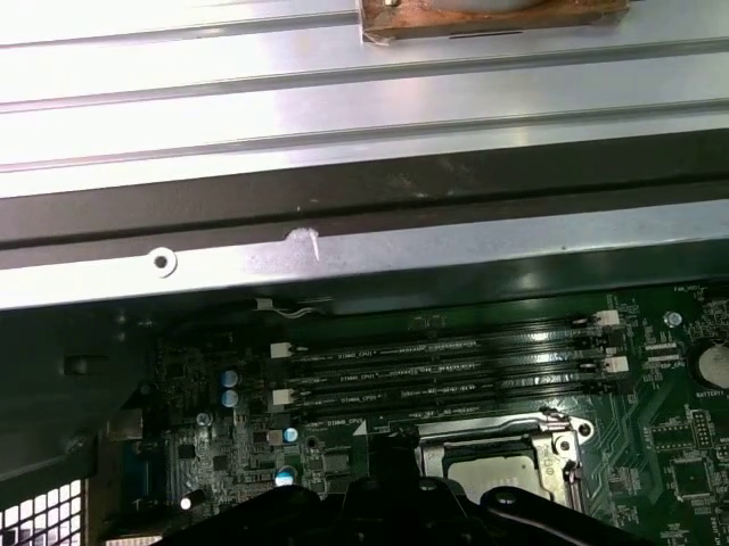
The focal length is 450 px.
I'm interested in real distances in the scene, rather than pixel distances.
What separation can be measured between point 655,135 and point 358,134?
7.73 inches

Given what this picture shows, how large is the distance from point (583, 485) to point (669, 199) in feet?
0.571

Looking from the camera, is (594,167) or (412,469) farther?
(412,469)

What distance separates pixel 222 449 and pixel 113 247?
0.164 m

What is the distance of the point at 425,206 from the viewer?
74 mm

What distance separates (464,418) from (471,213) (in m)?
0.160

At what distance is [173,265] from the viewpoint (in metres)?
0.073

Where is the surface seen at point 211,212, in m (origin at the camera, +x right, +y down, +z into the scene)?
(-0.025, -0.011, 0.073)

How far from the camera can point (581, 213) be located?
74mm

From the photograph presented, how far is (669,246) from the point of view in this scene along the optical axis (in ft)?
0.247

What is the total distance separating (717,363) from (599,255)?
0.609ft

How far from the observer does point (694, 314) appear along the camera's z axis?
0.220 meters

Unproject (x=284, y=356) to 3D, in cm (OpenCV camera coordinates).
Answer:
(-3.5, 3.5, 20.2)

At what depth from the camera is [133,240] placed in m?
0.074

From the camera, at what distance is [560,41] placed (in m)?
0.267

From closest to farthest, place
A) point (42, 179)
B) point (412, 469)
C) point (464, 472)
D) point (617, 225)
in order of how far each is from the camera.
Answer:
1. point (617, 225)
2. point (412, 469)
3. point (464, 472)
4. point (42, 179)

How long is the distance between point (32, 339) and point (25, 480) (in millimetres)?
63

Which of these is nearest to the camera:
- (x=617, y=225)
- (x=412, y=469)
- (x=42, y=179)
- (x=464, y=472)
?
(x=617, y=225)

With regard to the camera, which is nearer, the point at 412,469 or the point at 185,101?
the point at 412,469

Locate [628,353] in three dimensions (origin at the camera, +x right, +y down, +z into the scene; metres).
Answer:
(0.128, 0.036, 0.217)

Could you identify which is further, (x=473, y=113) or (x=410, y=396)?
(x=473, y=113)

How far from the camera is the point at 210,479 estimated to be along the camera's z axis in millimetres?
209

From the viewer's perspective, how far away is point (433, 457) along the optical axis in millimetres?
202
